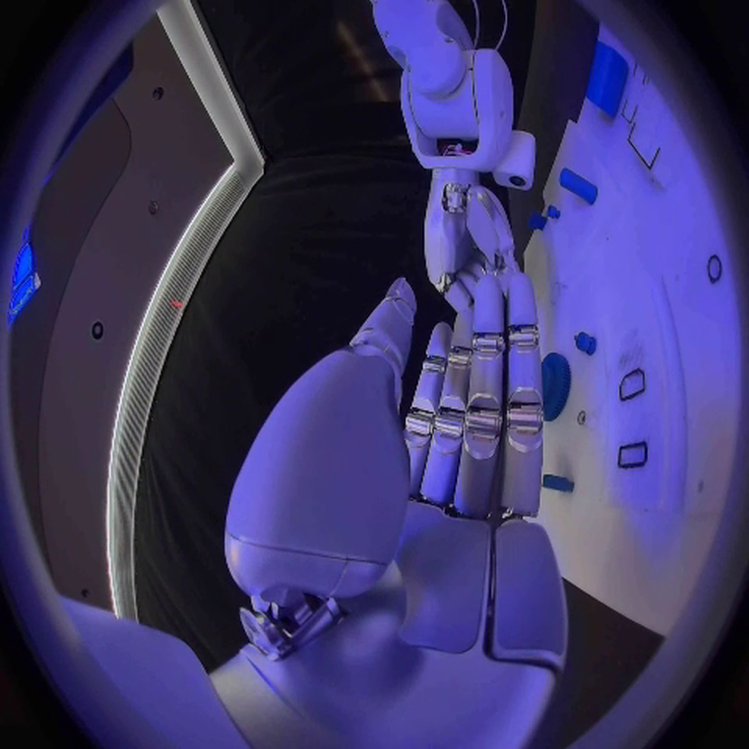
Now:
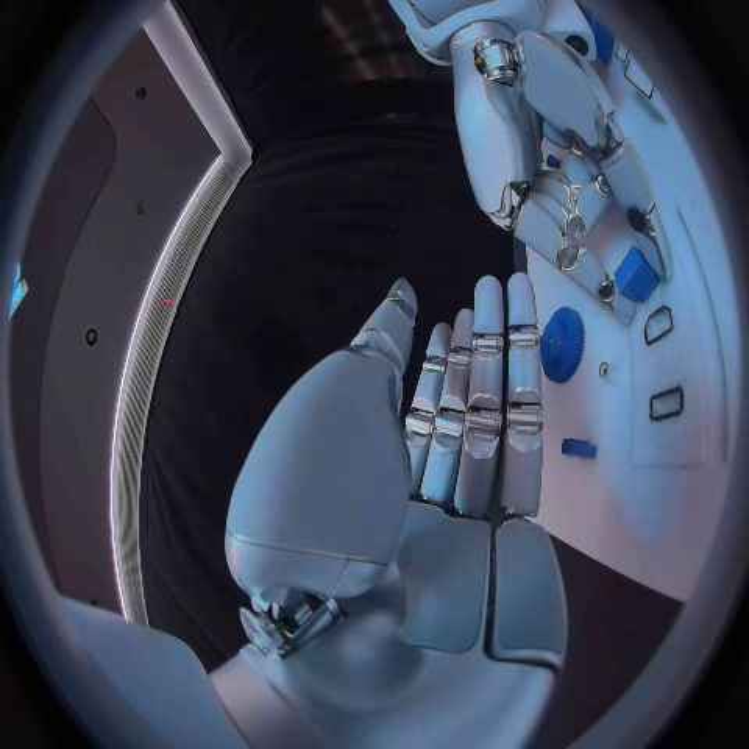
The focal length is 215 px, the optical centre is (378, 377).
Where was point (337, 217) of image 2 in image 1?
[345, 236]
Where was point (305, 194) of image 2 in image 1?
[314, 210]
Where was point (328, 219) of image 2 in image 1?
[336, 237]
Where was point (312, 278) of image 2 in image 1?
[319, 295]
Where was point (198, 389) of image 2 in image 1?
[201, 392]
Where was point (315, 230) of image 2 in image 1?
[324, 247]
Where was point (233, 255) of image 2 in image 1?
[241, 263]
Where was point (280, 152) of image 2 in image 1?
[291, 164]
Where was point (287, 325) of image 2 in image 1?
[293, 338]
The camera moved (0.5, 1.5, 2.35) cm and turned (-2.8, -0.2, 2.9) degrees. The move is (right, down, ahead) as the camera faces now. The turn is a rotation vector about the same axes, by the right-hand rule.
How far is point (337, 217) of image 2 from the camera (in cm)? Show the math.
Match in image 1: (345, 236)
Lens distortion: too large to triangulate
Estimated depth ~ 69.1 cm
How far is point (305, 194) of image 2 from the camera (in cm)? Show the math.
Match in image 1: (314, 210)
Lens distortion: too large to triangulate
Estimated depth ~ 74.0 cm
